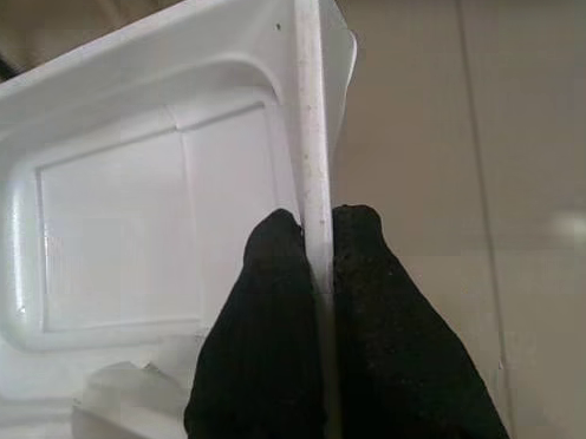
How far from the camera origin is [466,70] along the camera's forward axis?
0.78 m

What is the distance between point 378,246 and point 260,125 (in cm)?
7.7

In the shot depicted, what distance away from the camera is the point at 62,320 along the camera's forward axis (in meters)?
0.18

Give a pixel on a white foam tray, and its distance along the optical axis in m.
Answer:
(119, 236), 0.168 m

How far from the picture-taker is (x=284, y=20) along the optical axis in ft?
0.35

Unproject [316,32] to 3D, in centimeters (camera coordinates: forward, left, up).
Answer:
(9.3, -0.5, 3.7)

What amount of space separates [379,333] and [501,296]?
66.1 centimetres

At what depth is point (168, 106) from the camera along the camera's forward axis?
0.15m

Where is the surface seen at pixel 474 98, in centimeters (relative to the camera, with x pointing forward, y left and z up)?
(76.2, -28.9, 19.4)

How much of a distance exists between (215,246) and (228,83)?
5.0 centimetres

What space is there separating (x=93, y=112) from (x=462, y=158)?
656 millimetres

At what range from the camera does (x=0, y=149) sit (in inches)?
7.13

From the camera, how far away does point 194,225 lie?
0.501 feet

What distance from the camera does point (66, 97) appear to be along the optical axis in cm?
14.9

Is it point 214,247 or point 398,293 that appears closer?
point 398,293

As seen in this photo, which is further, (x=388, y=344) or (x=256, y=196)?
(x=256, y=196)

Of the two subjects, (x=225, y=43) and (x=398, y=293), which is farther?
(x=225, y=43)

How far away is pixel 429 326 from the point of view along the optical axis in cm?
6.5
